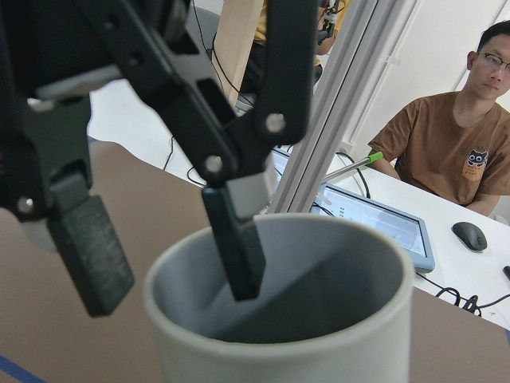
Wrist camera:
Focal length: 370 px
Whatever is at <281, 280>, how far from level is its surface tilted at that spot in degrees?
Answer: 68°
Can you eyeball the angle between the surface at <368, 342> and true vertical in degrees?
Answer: 23°
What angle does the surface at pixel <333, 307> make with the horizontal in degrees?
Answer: 85°
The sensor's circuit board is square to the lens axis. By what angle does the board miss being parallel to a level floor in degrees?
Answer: 59°
